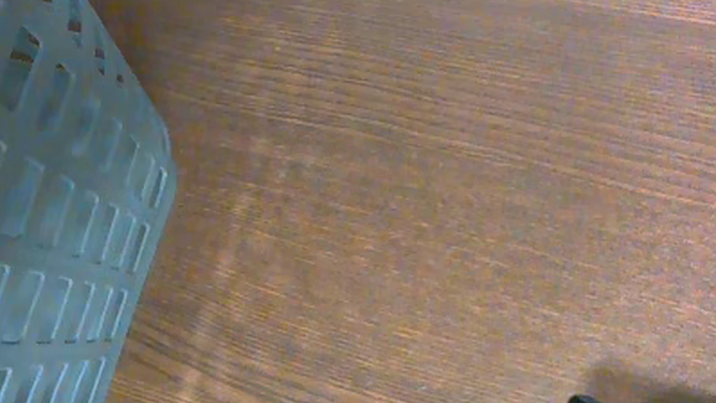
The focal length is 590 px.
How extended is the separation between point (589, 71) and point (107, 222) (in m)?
0.280

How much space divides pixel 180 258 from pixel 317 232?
0.282 feet

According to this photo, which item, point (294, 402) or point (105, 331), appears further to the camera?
point (294, 402)

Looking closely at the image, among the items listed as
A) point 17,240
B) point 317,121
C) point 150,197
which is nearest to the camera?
point 17,240

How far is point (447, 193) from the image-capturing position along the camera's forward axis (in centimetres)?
34.6

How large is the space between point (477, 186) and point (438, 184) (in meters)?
0.022

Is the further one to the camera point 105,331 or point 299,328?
point 299,328

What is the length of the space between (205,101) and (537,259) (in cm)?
22.2

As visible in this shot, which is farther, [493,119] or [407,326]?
[493,119]

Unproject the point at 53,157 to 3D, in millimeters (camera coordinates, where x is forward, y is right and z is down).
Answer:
(204, -113, -17)

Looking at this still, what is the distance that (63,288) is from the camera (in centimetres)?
23.6

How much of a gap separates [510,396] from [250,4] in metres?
0.289

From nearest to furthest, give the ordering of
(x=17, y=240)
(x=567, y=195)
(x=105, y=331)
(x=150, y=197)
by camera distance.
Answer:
(x=17, y=240) < (x=105, y=331) < (x=150, y=197) < (x=567, y=195)

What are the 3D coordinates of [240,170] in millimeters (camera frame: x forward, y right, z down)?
(360, -74, -20)

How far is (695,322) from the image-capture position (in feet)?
1.045

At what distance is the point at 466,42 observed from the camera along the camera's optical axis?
37.0 centimetres

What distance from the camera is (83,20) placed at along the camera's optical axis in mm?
211

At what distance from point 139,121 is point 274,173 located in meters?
0.100

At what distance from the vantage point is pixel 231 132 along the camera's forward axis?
1.207 feet

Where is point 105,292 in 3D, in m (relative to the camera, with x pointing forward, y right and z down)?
(0.285, -0.130, 0.047)

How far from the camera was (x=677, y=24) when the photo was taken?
362 millimetres

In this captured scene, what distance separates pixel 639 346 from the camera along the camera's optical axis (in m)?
0.317

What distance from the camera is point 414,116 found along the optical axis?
0.360 meters
